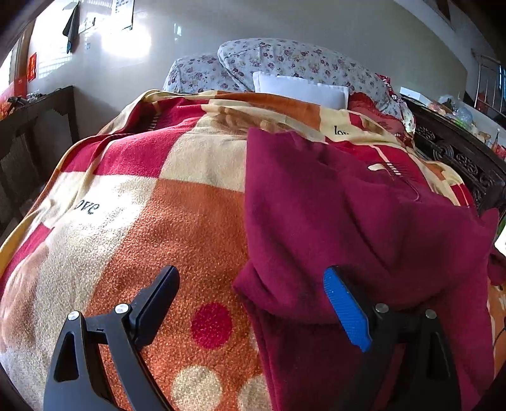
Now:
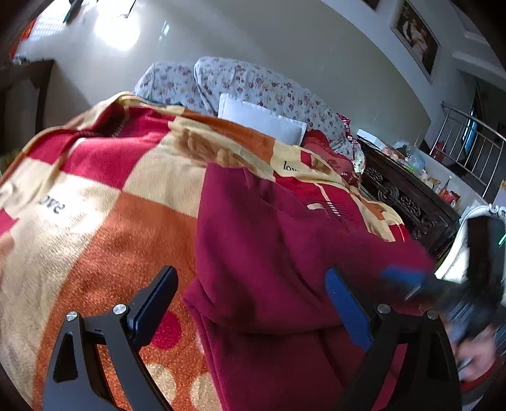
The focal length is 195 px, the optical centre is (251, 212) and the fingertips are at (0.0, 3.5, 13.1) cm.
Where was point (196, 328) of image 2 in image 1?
[250, 322]
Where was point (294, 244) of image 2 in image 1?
[362, 209]
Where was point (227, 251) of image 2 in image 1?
[283, 224]
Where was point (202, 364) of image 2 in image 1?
[255, 364]
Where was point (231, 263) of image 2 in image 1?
[289, 240]
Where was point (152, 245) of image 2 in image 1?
[196, 230]
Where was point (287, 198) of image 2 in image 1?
[347, 159]
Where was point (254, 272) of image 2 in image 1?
[317, 246]
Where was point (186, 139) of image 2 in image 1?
[224, 117]
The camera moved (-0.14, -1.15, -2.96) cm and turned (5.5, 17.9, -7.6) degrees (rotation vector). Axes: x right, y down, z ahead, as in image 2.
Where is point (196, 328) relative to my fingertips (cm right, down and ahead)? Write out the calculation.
In image 1: (250, 322)
Lens distortion: too large to triangulate
Depth by eye ≈ 13.3 cm
Right of the camera ≈ -4.5 cm
Down from the camera ≈ 9.4 cm
Offset = (right, down, depth) − fingertips = (-4.5, 9.4, 13.3) − (0.0, 3.5, 13.1) = (-4.5, 5.9, 0.2) cm
Between the fingers? no
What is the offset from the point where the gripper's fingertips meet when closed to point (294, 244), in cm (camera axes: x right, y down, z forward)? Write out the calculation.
In image 1: (362, 209)
Lens distortion: too large to triangulate
Depth by eye ≈ 18.6 cm
Right of the camera ≈ 4.3 cm
Down from the camera ≈ 3.1 cm
Offset = (right, down, depth) − fingertips = (4.3, 3.1, 18.6) − (0.0, 3.5, 13.1) = (4.3, -0.4, 5.5) cm
Between the fingers? no
